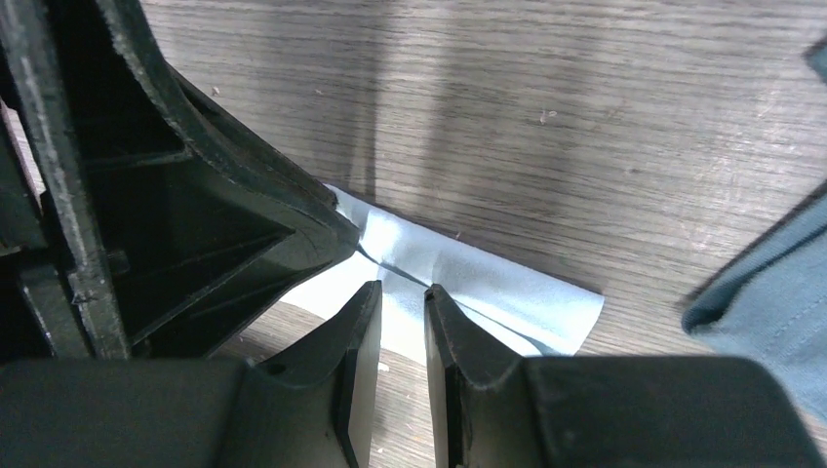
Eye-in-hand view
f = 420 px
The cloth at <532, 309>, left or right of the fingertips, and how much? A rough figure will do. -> Right 0.04 m.
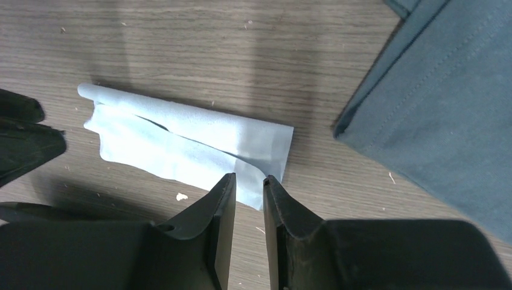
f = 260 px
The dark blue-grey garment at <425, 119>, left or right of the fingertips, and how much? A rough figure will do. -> Right 0.09 m.
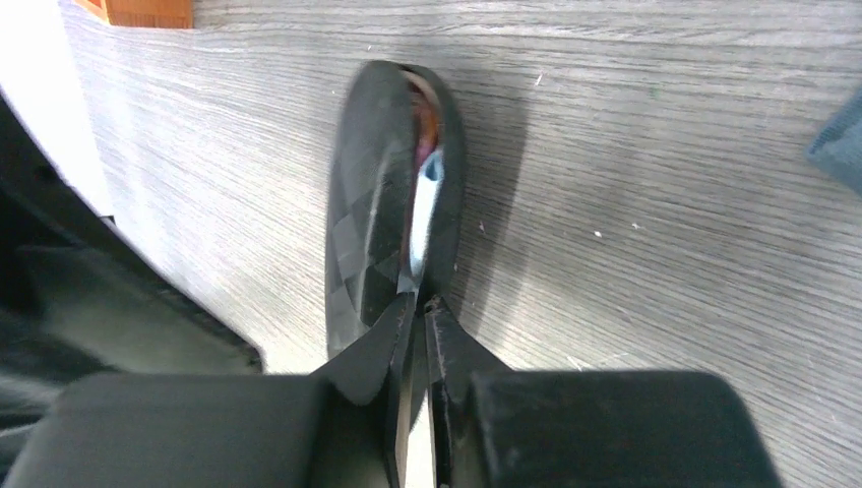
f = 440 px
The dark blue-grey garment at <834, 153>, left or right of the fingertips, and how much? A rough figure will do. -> Right 0.08 m.
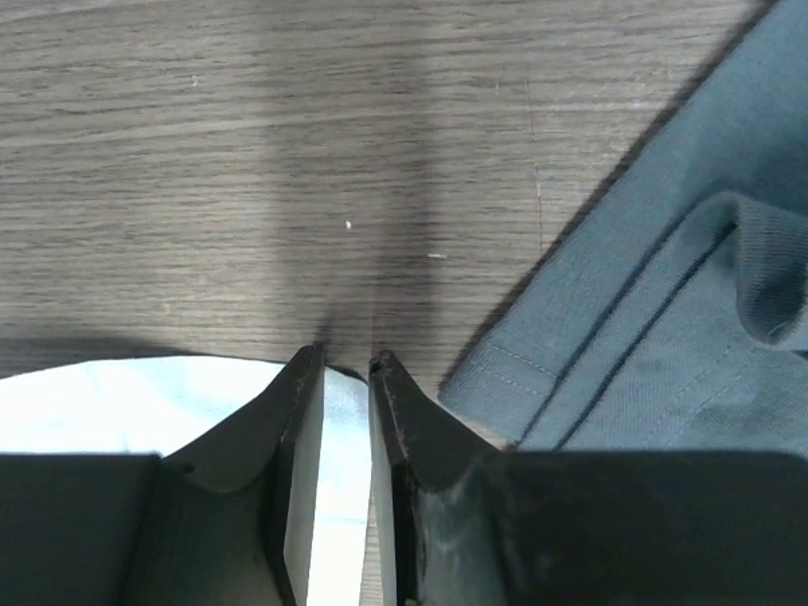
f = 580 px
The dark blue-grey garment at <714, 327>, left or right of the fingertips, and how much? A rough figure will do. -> Right 0.08 m.
